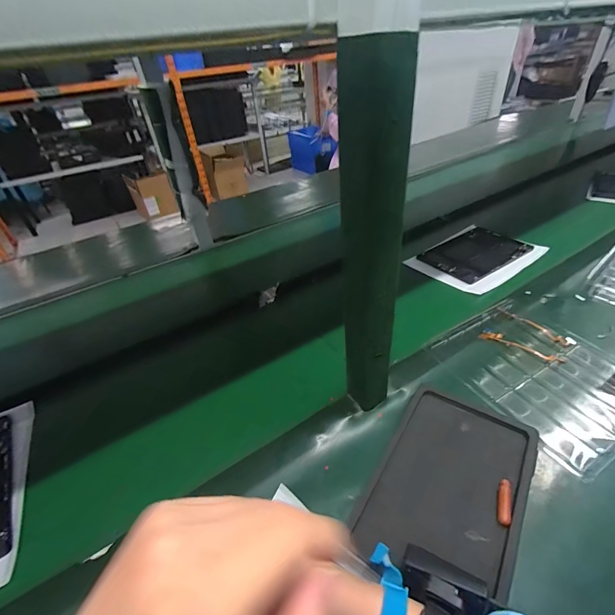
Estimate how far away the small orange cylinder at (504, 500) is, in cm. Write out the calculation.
Opposite edges: (505, 479), (503, 526)
True span ≈ 5.4 cm
Span in the image = √((505 − 503)² + (526 − 479)²) = 47 px
Focal length ≈ 330 px
Depth = focal length × true span / span in the image = 330 × 5.4 / 47 = 37.9 cm
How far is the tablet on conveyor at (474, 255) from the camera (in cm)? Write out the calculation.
Opposite edges: (416, 259), (532, 247)
True span ≈ 28.0 cm
Span in the image = √((532 − 416)² + (259 − 247)²) = 117 px
Depth = focal length × true span / span in the image = 330 × 28.0 / 117 = 79.0 cm
